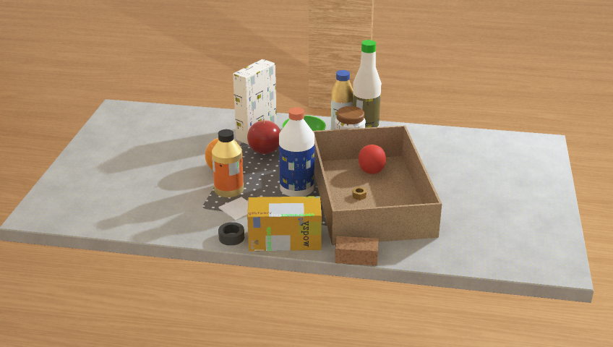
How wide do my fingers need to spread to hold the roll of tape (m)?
0.05 m

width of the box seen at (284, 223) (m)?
0.13 m

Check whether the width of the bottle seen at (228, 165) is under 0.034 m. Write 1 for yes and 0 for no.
0

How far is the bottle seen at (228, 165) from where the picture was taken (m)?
1.65 m

